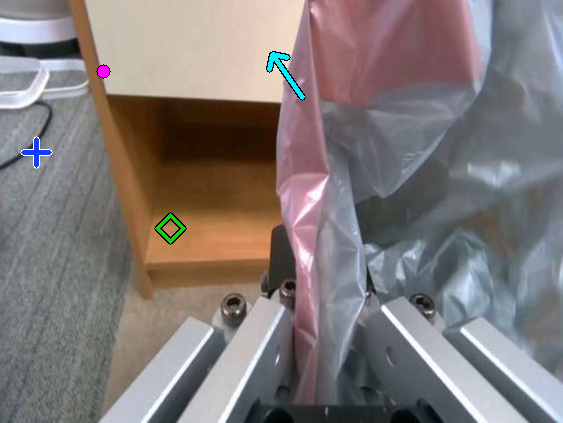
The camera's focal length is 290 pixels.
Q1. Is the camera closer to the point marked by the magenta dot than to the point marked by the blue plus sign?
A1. yep

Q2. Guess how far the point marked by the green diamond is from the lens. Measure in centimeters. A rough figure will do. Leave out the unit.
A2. 47

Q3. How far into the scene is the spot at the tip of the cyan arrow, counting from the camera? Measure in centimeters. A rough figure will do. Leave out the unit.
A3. 28

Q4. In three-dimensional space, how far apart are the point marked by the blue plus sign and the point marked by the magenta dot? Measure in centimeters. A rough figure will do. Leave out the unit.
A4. 52

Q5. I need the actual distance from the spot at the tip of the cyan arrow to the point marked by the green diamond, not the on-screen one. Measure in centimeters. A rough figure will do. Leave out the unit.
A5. 29

